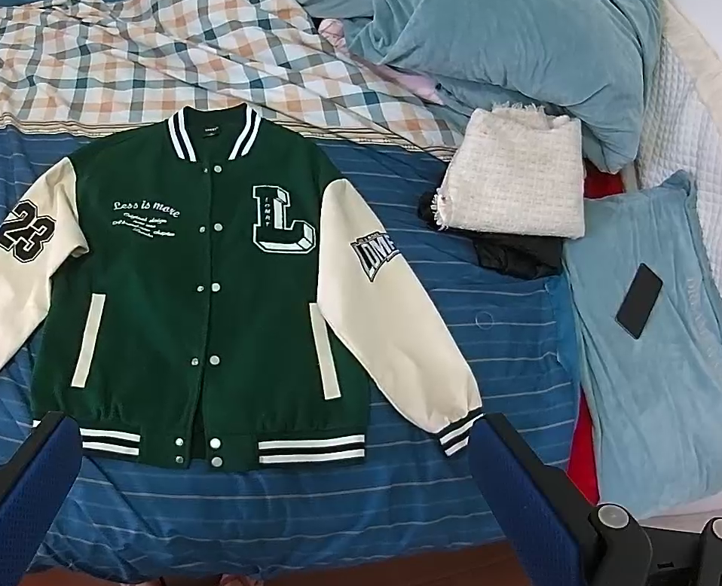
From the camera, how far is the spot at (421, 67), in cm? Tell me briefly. Estimated at 84.9cm.
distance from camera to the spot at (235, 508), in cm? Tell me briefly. About 56.3cm.
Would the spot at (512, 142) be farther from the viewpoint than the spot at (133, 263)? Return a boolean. true
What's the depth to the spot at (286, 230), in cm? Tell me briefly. 75.6cm or so.
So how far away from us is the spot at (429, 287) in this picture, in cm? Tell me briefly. 79.4cm.
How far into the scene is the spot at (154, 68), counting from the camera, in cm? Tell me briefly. 85.2cm or so.
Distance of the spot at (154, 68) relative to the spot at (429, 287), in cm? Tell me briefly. My estimate is 72.3cm.
